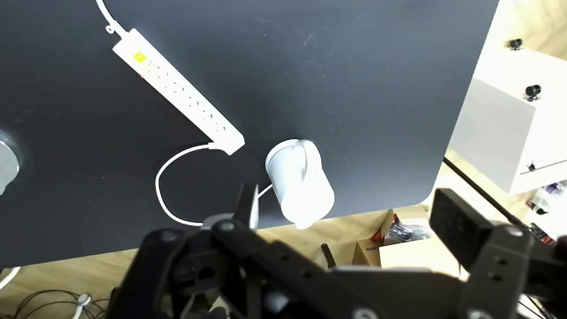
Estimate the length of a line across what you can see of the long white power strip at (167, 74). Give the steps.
Actual size ≈ 5.9 cm
Opposite edges: (155, 88), (174, 67)
Apparent size = √((174 − 155)² + (88 − 67)²) = 28 px
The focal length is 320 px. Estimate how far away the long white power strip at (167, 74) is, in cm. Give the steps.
Depth = focal length × actual size ÷ apparent size = 320 × 5.9 ÷ 28 = 67.4 cm
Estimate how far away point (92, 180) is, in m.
0.771
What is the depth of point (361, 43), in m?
0.733
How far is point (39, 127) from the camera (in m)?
0.675
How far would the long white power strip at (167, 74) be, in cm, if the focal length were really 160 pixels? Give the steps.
Depth = focal length × actual size ÷ apparent size = 160 × 5.9 ÷ 28 = 33.7 cm
